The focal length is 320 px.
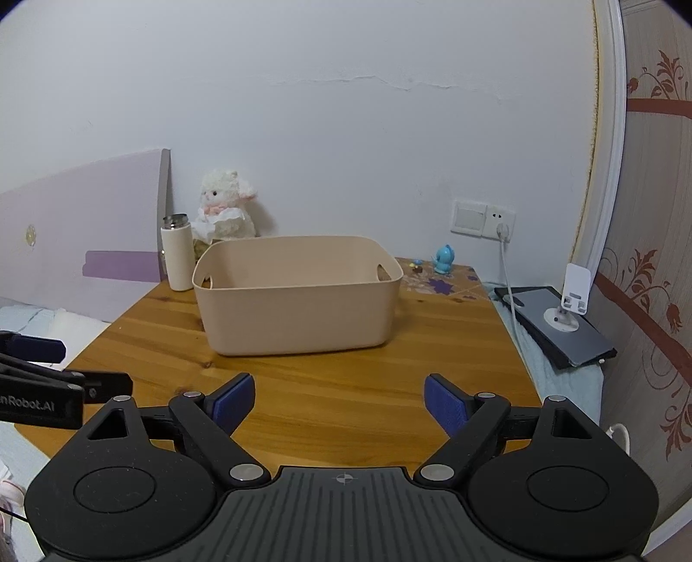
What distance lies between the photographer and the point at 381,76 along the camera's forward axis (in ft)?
2.058

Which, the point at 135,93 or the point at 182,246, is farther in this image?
the point at 135,93

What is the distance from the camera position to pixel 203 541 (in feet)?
0.122

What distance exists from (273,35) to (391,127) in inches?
15.57

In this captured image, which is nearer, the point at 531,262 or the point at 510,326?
the point at 510,326

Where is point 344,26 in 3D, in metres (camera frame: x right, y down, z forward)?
(0.000, -0.675, 0.567)

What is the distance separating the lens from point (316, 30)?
0.576 meters

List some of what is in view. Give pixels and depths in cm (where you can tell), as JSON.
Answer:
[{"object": "white cable", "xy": [502, 229]}, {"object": "small blue figurine", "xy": [444, 260], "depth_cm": 74.7}, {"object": "white phone stand", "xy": [571, 298], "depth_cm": 58.9}, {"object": "dark tablet", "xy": [577, 345], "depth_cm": 58.4}]

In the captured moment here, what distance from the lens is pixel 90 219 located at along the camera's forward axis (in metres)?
0.784

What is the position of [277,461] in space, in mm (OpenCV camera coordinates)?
(-71, 166, 308)

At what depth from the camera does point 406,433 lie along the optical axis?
0.352 meters

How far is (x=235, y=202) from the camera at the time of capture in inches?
28.54

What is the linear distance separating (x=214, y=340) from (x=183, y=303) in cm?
20.9

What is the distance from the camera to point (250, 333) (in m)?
0.424

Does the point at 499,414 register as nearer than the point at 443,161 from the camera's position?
Yes

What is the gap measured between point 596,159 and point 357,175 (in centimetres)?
68.1

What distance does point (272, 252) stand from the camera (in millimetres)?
575

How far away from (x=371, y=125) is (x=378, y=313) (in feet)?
1.656
